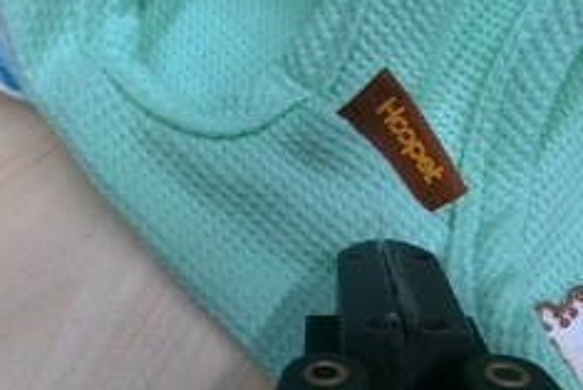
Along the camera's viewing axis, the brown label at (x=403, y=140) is 4.0 in out.
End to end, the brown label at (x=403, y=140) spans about 1.0 in.
